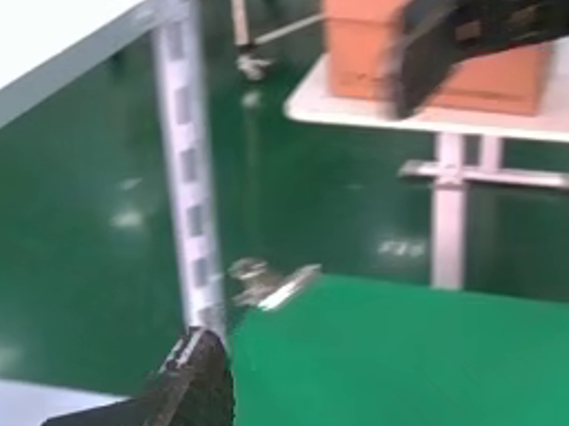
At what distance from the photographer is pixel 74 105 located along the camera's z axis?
3267 mm

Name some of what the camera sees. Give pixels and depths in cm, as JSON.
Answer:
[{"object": "box", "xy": [494, 80], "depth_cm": 149.2}]

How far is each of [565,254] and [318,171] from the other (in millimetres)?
789

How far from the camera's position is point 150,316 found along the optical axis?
2223 mm

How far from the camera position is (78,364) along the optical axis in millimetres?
2086

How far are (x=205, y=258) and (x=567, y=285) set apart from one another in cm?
158.0

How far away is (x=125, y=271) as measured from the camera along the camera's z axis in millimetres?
2389

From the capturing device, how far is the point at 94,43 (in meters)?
0.560

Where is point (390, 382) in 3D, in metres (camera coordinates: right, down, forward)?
(0.081, 0.129, 0.728)

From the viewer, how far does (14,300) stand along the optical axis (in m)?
2.310

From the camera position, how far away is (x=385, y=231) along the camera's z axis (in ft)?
8.249

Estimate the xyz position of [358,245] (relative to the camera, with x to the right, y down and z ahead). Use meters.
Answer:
(0.194, 0.082, 2.461)

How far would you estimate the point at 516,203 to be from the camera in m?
2.612
